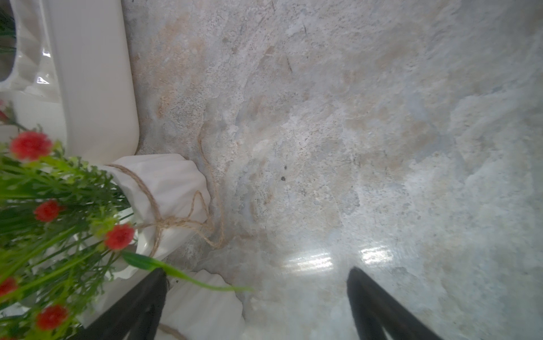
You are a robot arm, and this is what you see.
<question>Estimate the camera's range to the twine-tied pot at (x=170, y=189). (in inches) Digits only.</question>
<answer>6.5</answer>
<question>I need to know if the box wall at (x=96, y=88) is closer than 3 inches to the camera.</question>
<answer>No.</answer>
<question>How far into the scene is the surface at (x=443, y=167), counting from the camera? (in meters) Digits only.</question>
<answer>0.152</answer>
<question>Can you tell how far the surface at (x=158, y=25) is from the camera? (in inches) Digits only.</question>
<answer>8.3</answer>
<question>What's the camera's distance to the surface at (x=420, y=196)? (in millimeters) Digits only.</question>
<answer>159</answer>
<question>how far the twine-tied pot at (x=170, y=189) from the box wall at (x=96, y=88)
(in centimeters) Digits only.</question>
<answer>11.5</answer>
